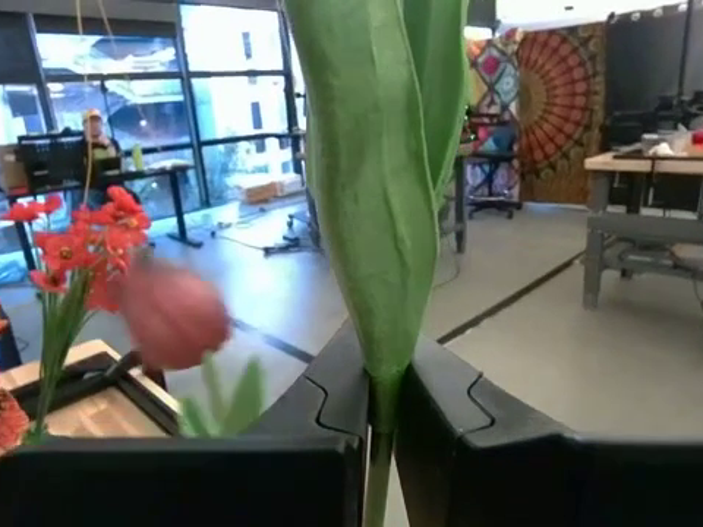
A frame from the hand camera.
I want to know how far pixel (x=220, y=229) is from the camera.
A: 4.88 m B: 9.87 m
A: 4.88 m
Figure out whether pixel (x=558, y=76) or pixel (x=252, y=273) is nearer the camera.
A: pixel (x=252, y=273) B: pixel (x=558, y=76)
A: pixel (x=252, y=273)
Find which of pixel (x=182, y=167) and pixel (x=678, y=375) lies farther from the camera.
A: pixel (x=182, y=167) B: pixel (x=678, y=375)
A: pixel (x=182, y=167)
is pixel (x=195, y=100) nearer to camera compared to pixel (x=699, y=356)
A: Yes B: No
B: No
